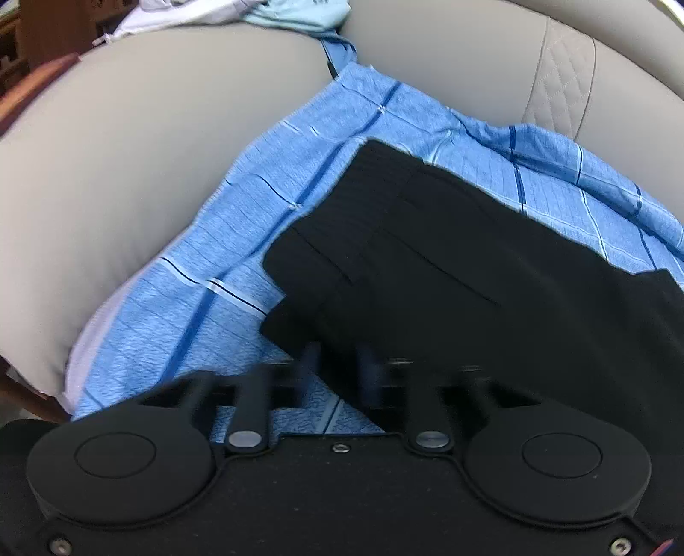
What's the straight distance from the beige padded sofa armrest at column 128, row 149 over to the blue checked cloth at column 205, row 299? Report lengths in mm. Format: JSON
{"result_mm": 169}

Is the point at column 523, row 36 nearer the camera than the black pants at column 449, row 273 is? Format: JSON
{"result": false}

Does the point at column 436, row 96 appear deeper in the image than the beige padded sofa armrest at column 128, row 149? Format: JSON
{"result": true}

